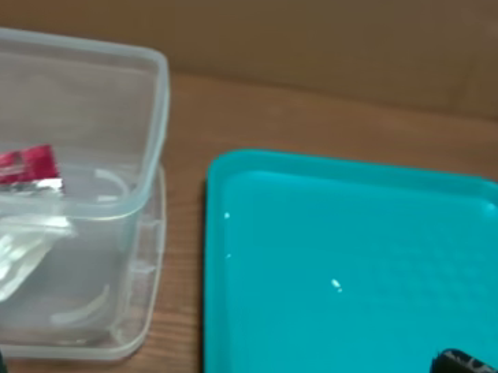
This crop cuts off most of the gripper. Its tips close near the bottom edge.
how far forward must the claw go to be level with the tray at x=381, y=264
(in centimeters)
20.7 cm
Should the TCP slide left or right to align with the tray?
Right
